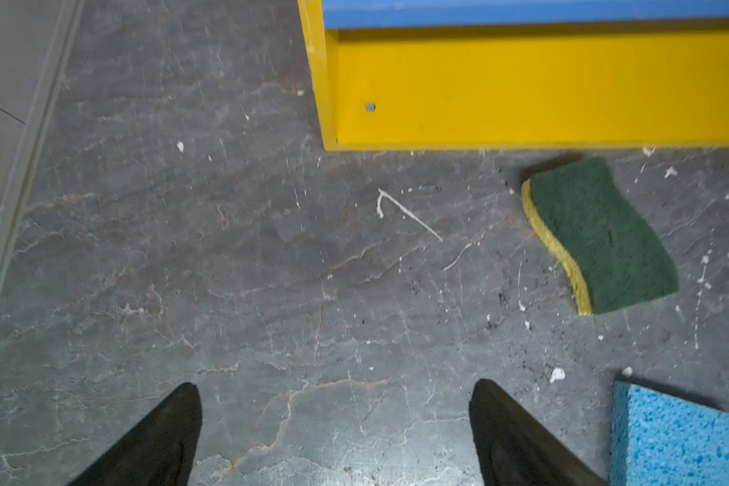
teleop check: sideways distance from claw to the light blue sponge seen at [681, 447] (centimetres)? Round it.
Approximately 23 cm right.

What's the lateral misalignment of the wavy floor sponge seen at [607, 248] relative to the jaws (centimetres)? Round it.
Approximately 21 cm right.

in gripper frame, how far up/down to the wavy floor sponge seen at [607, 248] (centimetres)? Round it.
Move 3 cm down.

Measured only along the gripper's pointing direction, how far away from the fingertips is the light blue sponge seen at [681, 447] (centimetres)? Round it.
Still 6 cm.

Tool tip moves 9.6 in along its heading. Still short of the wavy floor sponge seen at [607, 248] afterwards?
No.

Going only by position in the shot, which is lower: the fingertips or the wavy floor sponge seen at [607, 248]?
The fingertips are lower in the shot.

